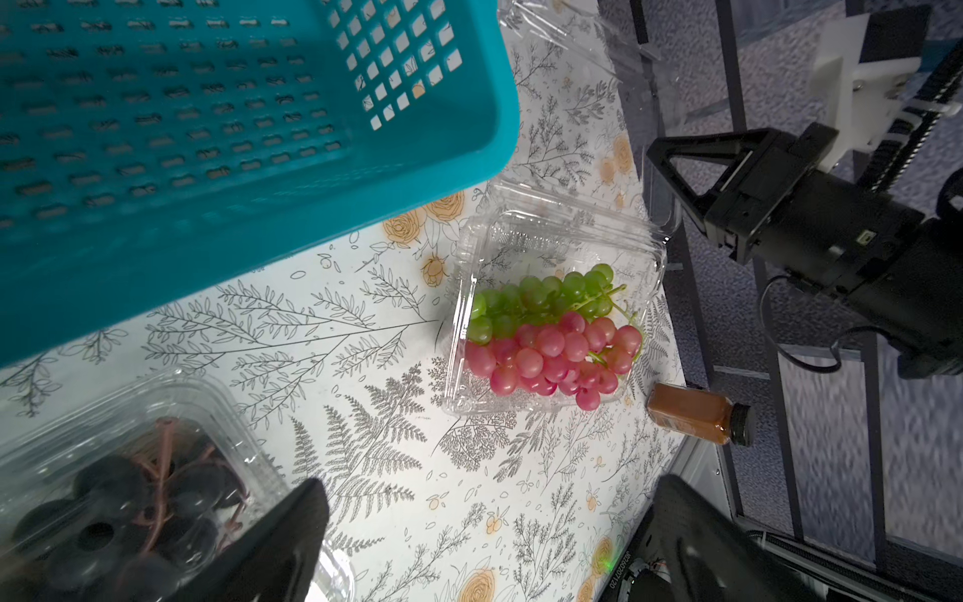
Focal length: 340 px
Can you estimate how wide the small brown bottle actually is?

Roughly 53 mm

